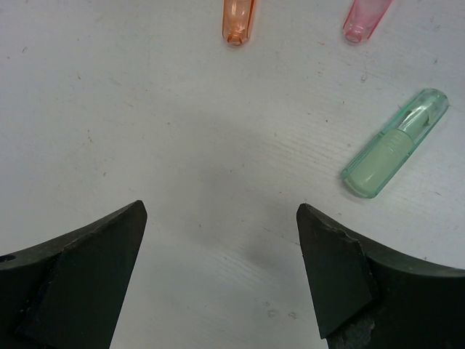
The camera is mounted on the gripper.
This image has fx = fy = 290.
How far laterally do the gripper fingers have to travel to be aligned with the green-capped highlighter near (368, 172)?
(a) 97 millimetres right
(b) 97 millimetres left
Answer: (a) 97 millimetres right
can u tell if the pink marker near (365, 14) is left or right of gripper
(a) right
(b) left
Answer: (a) right
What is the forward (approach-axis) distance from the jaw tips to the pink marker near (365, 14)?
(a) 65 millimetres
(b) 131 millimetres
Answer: (b) 131 millimetres
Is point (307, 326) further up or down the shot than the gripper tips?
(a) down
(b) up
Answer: (a) down
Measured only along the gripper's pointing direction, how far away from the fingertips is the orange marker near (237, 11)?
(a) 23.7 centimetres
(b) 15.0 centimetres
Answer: (b) 15.0 centimetres
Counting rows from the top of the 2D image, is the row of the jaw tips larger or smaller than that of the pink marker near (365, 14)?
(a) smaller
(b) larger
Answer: (b) larger
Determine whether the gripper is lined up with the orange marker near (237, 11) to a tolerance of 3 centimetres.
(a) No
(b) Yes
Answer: (a) No
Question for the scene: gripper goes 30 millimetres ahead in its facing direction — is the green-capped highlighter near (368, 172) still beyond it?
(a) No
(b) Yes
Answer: (b) Yes
